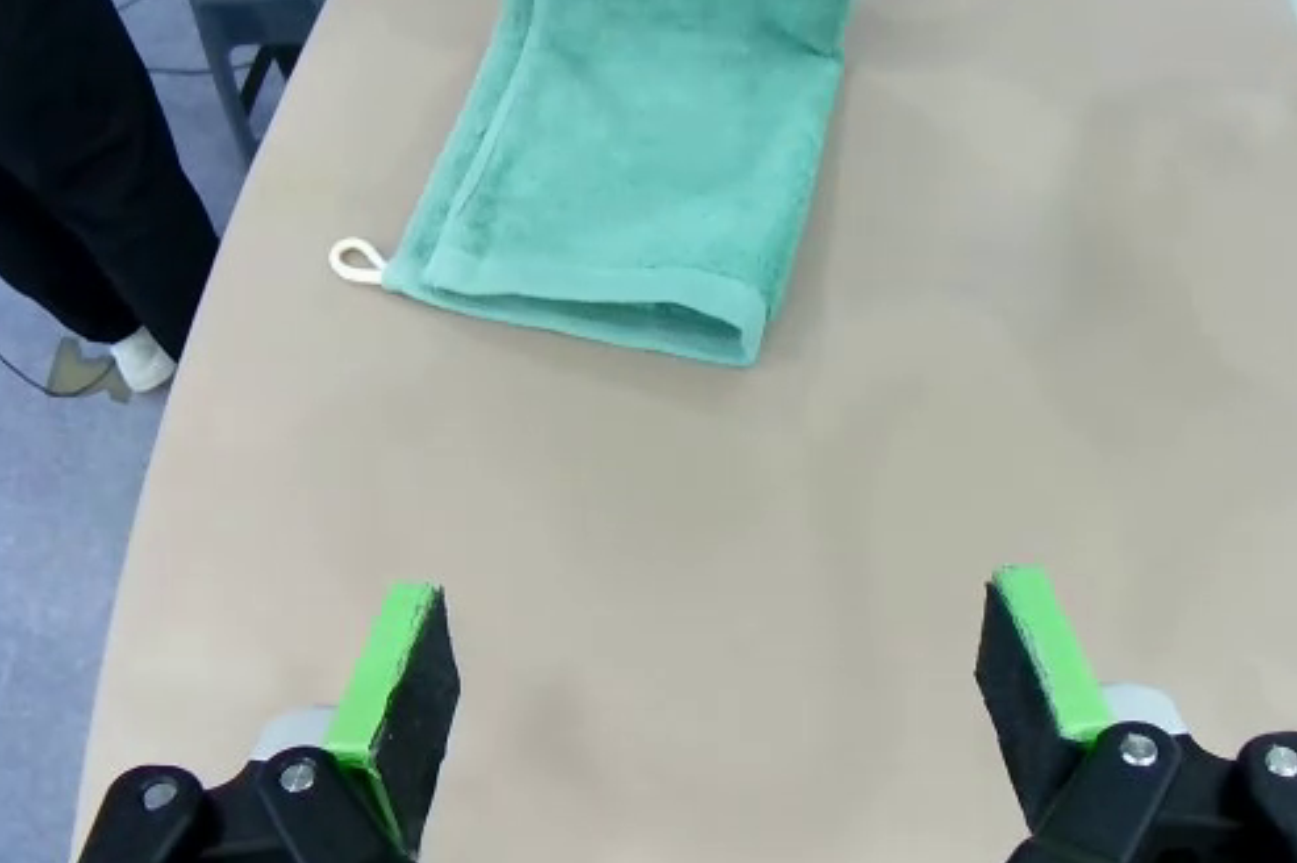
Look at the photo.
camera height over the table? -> It's 351 mm up.
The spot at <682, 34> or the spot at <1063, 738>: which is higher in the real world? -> The spot at <1063, 738> is higher.
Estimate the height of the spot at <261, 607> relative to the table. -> It's 0 mm up.
